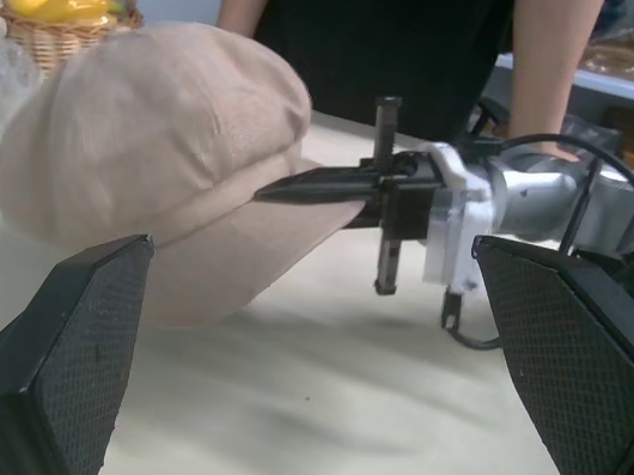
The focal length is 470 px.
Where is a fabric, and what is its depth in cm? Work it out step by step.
Location: (159, 129)
Edges: (78, 56), (265, 288)
Size in the image = sqrt((265 - 78)^2 + (288 - 56)^2) = 298 px
Actual size ≈ 16.2 cm
Distance = focal length * actual size / size in the image = 470 * 16.2 / 298 = 25.6 cm
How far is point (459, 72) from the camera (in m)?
0.68
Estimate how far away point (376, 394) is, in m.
0.32
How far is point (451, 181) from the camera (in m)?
0.25
